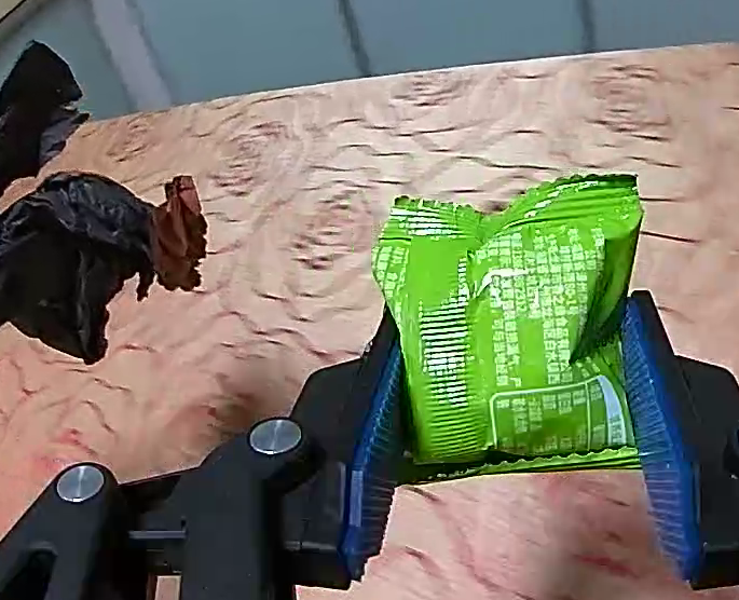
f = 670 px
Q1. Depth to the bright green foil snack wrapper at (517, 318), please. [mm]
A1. Maybe 101 mm.

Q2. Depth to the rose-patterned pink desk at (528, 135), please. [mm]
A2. Maybe 379 mm.

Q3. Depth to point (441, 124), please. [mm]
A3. Maybe 412 mm.

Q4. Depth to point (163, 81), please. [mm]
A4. Maybe 1093 mm.

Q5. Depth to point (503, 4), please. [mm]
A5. Maybe 900 mm.

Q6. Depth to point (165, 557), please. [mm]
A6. Maybe 78 mm.

